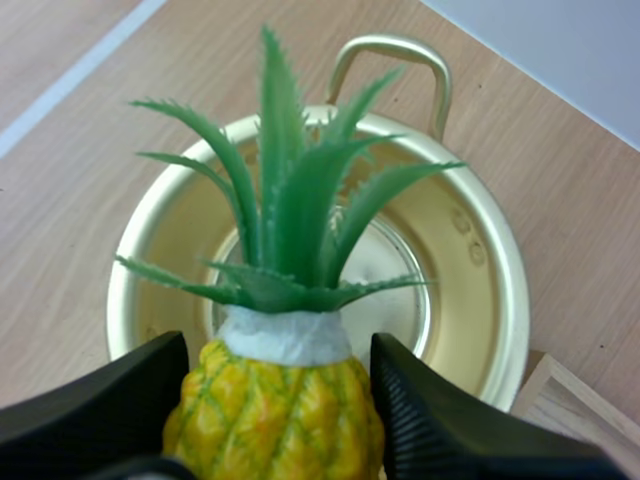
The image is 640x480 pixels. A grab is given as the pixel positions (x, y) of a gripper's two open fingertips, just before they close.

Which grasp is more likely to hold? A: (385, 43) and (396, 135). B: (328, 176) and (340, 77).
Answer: A

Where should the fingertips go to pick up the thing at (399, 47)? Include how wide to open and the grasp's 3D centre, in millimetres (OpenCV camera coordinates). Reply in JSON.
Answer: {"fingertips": [[385, 115], [386, 62]], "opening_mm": 28, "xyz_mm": [30, -74, 183]}

